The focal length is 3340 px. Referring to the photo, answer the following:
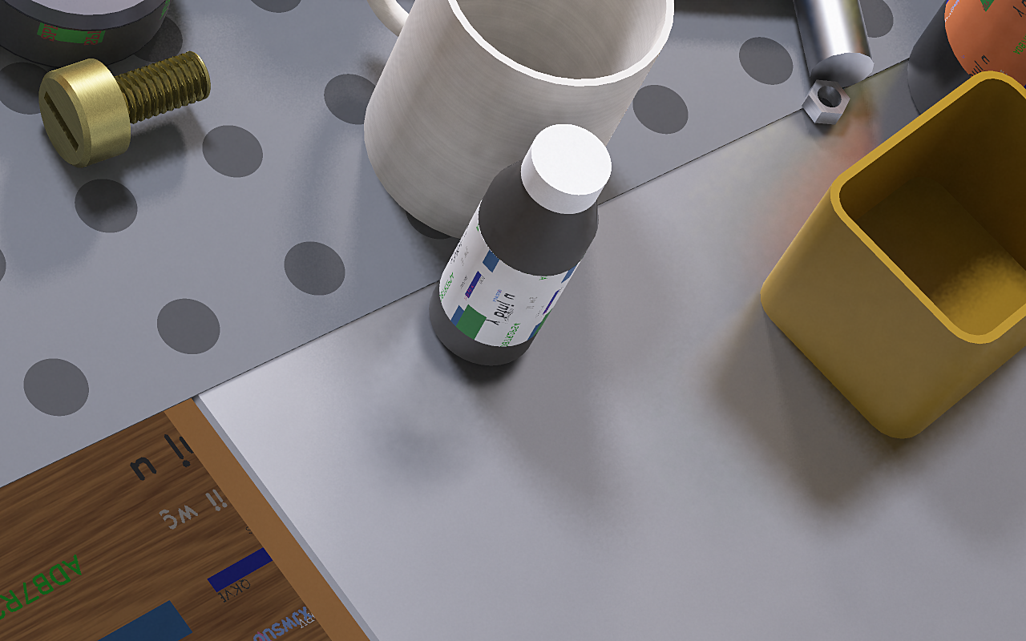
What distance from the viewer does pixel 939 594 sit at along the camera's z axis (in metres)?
1.284

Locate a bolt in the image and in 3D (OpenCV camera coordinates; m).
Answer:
(111,104), at (-0.149, -0.080, 1.242)

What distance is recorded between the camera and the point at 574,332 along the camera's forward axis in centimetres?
129.6

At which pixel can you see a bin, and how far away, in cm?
(939, 239), 136.9 cm

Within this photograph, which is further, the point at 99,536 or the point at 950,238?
the point at 99,536

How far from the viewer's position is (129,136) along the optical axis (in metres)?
1.251

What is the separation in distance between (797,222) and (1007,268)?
0.297ft

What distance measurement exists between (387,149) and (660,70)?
0.142 m

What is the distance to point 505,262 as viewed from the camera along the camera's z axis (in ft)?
3.997

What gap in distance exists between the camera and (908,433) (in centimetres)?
131.3

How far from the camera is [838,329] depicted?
130.0 cm

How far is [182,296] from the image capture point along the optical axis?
1.252 meters

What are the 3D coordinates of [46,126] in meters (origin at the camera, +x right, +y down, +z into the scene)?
(-0.176, -0.073, 1.265)

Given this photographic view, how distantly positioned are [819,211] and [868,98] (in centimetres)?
13.5

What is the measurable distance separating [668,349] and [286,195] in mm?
160

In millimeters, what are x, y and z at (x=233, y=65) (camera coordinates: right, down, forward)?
(-110, -100, 1312)

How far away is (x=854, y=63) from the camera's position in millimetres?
1381

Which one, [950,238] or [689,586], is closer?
[689,586]
